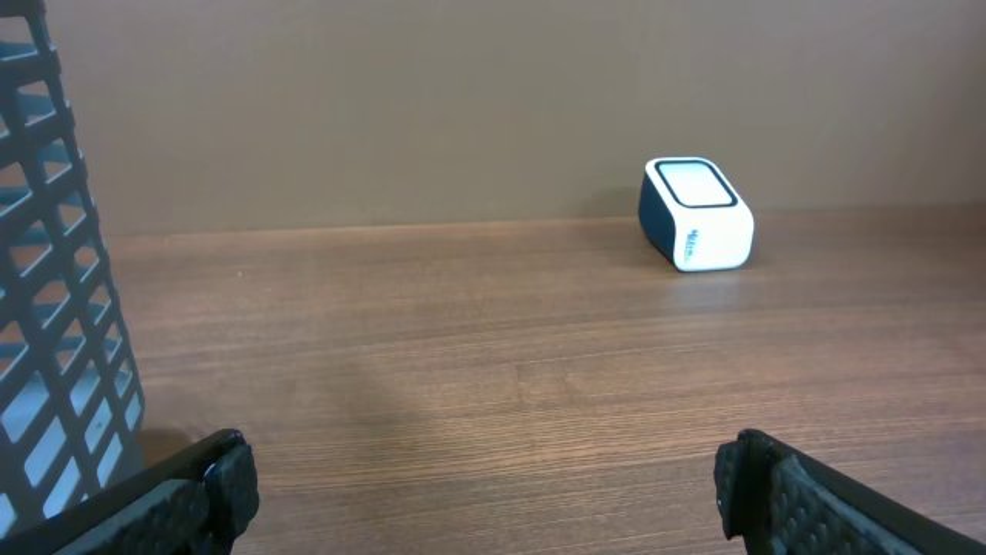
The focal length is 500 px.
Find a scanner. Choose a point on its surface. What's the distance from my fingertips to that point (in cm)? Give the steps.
Where the fingertips would meet: pixel (489, 455), depth ~ 9.5 cm
Scanner: pixel (697, 213), depth ~ 50.3 cm
Ahead = object depth - fingertip depth = 50.3 - 9.5 = 40.8 cm
Right of the fingertips ~ 20.5 cm
Down from the fingertips ~ -9.9 cm
Distance = sqrt(ahead**2 + right**2 + down**2) = sqrt(40.8**2 + 20.5**2 + (-9.9)**2) = 46.7 cm
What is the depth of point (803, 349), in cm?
41.1
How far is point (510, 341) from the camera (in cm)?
41.1
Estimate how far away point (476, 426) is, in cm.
33.0
